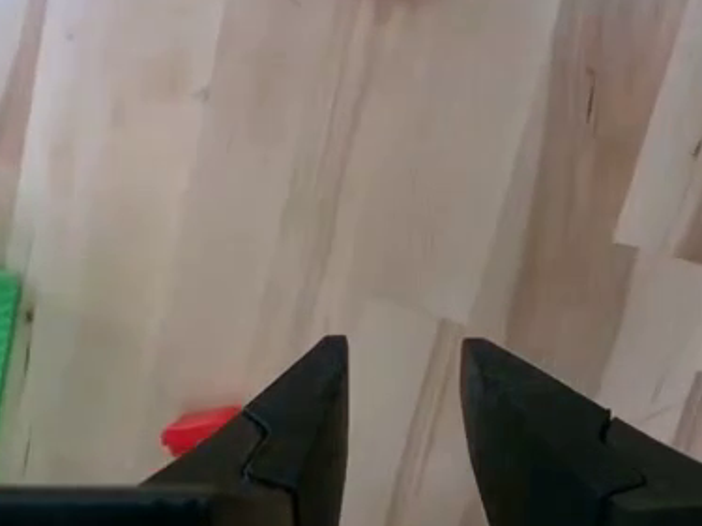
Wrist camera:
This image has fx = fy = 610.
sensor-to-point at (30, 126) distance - 290 millimeters
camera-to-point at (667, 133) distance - 228 millimeters
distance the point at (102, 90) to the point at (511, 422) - 262 millimeters
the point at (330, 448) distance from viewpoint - 80 millimeters
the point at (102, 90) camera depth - 279 millimeters
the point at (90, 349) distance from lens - 294 millimeters
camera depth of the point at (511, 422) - 80 millimeters
